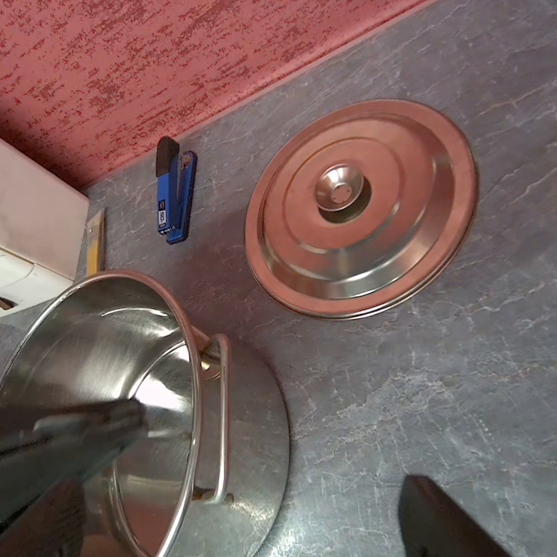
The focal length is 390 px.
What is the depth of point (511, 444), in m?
0.302
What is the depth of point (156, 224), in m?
0.637
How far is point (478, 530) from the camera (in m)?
0.074
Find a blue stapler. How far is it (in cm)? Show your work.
Position in the image: (174, 165)
Endpoints: (170, 243), (177, 143)
Size in the image = sqrt((177 - 170)^2 + (243 - 143)^2) = 100 px
True size ≈ 14.8 cm
Depth = focal length * true size / size in the image = 390 * 14.8 / 100 = 57.7 cm
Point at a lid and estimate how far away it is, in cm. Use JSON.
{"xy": [366, 192], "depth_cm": 42.4}
